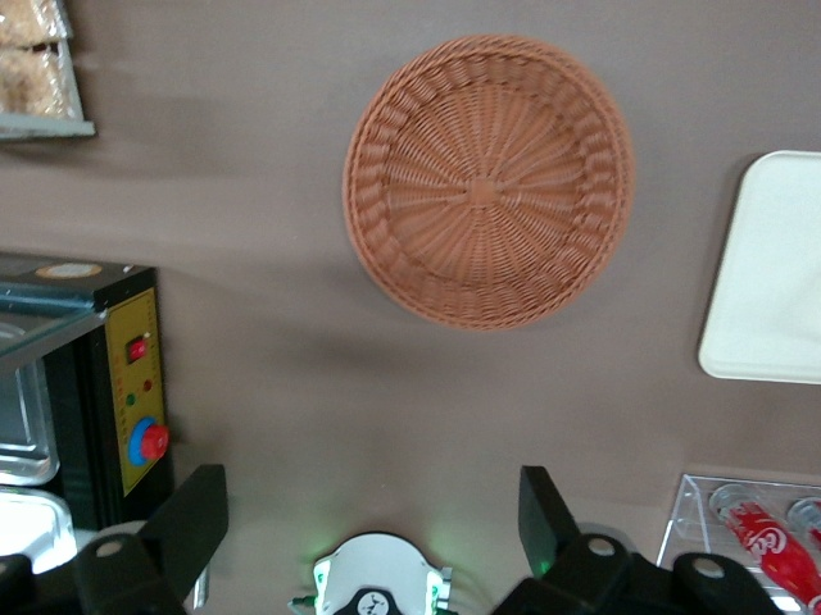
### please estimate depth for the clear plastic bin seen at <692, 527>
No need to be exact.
around 27 inches

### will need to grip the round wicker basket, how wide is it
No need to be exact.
around 11 inches

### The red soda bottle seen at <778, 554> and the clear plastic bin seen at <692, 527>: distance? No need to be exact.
around 5 inches

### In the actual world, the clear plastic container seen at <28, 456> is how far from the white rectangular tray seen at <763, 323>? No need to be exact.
around 35 inches

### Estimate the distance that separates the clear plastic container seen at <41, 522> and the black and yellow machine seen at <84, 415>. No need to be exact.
around 7 inches

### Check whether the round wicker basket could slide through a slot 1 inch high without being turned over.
nope

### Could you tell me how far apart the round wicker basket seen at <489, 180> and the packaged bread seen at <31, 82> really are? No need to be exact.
around 19 inches

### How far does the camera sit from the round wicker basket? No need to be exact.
around 21 inches

